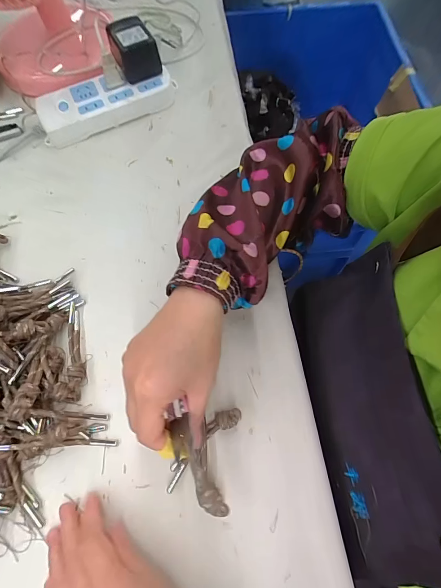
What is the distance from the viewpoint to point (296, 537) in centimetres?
25.6

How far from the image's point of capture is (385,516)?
0.742 ft

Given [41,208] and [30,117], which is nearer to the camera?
[41,208]

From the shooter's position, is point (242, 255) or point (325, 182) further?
point (325, 182)

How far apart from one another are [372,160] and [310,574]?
1.133 feet

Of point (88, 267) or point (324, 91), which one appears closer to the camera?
point (88, 267)

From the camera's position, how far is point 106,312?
0.34m

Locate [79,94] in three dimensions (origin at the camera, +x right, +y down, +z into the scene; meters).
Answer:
(-0.193, -0.273, 0.426)

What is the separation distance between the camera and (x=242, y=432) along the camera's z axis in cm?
28.6

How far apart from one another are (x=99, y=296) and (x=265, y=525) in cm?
27.0

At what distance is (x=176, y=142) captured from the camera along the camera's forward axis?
0.42m

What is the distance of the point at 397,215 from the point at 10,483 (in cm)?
40.4

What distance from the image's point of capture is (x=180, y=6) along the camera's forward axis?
0.49 m

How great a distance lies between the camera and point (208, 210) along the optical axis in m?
0.28

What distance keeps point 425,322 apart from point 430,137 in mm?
145

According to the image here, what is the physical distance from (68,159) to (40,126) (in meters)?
0.06

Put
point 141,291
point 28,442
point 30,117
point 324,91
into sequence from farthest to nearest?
1. point 324,91
2. point 30,117
3. point 141,291
4. point 28,442

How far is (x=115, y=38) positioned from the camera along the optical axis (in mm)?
412

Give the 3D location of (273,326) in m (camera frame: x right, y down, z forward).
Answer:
(0.055, 0.034, 0.320)

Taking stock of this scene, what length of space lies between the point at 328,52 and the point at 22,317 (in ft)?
4.21

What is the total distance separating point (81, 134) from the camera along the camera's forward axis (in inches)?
16.61

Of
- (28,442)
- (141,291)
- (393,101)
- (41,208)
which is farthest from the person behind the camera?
(393,101)

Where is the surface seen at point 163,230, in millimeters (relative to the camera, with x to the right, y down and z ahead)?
(-68, -76, 371)
